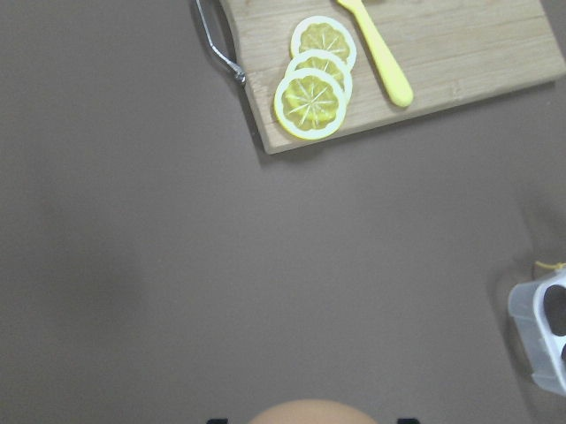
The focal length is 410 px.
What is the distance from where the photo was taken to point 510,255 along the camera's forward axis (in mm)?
378

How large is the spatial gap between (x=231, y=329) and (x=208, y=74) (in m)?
0.203

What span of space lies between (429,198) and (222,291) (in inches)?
7.86

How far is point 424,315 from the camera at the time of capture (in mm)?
344

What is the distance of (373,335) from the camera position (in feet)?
1.082

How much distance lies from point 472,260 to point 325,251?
13.9 centimetres

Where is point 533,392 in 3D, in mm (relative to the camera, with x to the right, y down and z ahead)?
(218, 155, 356)

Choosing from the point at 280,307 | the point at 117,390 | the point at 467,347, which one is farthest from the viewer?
the point at 467,347

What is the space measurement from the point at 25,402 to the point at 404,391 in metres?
0.271

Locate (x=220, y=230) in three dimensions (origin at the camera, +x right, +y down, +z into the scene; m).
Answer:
(-0.048, 0.013, 0.315)

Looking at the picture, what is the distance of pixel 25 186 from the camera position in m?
0.286

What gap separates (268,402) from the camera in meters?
0.300

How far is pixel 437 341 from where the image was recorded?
343 mm

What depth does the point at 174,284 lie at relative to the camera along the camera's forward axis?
0.981 ft

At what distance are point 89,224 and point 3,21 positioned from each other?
16.8 cm

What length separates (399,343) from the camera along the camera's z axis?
33.4 cm

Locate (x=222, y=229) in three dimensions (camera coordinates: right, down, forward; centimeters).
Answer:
(-4.7, 1.1, 31.6)

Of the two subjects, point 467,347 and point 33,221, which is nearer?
point 33,221

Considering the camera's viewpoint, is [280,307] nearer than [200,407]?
No

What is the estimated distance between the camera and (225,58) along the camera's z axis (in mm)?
334

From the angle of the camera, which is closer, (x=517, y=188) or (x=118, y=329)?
(x=118, y=329)

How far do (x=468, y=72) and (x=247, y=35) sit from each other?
0.687 ft

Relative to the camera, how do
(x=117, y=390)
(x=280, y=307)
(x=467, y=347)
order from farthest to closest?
1. (x=467, y=347)
2. (x=280, y=307)
3. (x=117, y=390)
